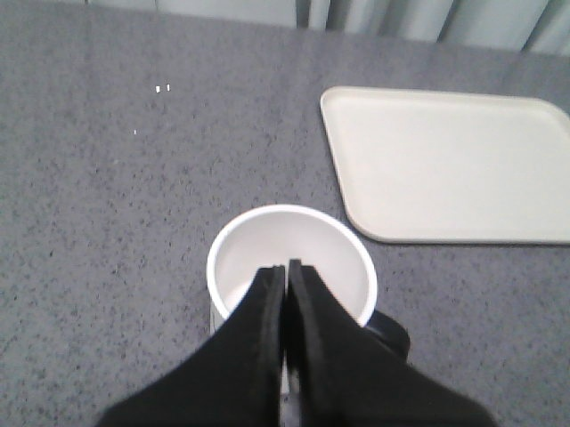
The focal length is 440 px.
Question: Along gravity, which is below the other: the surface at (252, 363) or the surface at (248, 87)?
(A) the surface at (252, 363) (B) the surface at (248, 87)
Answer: B

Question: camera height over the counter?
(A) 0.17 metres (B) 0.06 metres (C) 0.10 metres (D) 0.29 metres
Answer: D

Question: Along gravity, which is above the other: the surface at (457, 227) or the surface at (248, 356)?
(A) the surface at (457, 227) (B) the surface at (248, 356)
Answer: B

